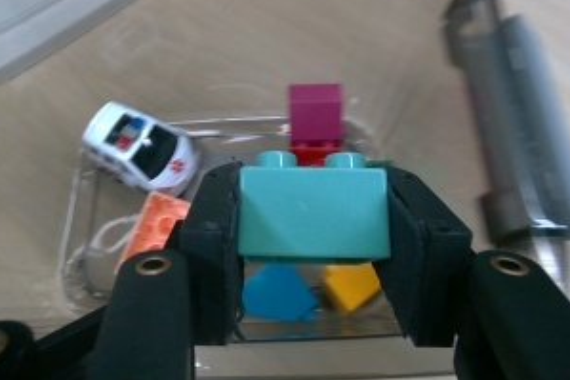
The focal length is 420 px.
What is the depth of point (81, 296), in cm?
24.1
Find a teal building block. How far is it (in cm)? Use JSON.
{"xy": [315, 212], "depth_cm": 8.9}
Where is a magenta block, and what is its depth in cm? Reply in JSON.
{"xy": [315, 111], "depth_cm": 24.0}
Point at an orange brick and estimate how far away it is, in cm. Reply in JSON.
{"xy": [159, 222], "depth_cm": 22.9}
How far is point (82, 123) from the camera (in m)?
0.29
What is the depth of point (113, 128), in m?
0.23
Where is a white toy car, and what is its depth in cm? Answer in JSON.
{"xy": [140, 144], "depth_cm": 23.1}
